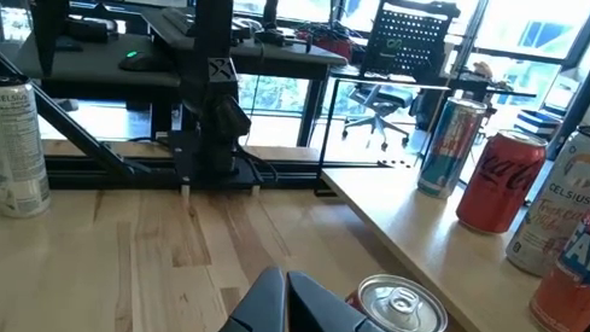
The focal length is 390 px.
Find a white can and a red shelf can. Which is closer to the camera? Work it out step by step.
White can: pixel (570, 192), depth ≈ 38.1 cm
Red shelf can: pixel (500, 181), depth ≈ 46.0 cm
Depths: 38.1 < 46.0
Answer: white can
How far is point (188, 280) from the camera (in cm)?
41.4
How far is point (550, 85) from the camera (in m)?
4.359
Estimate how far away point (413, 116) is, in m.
3.602
